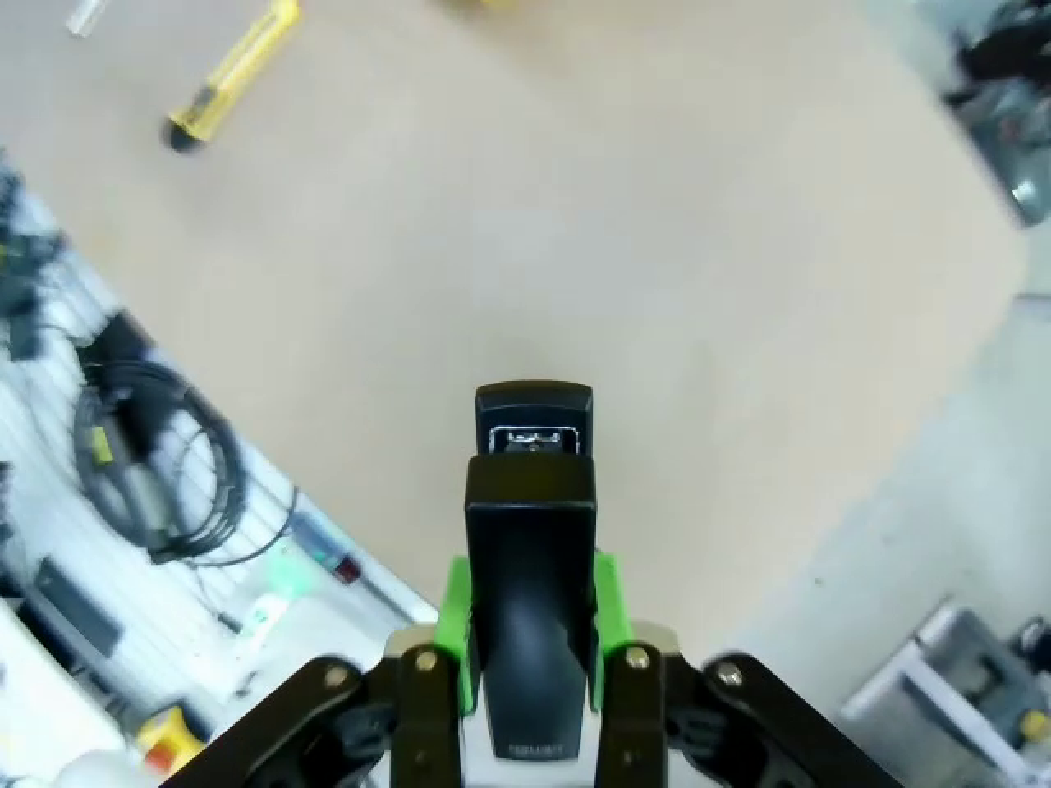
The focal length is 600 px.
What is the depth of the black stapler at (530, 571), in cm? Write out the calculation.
Physical size ≈ 2.5 cm
Endpoints: (471, 572), (594, 570)
Size in pixels = √((594 - 471)² + (572 - 570)²) = 123 px
Distance = focal length × physical size / size in pixels = 600 × 2.5 / 123 = 12.2 cm
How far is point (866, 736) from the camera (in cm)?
156.4
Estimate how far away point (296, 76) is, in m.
0.37
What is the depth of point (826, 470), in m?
0.43
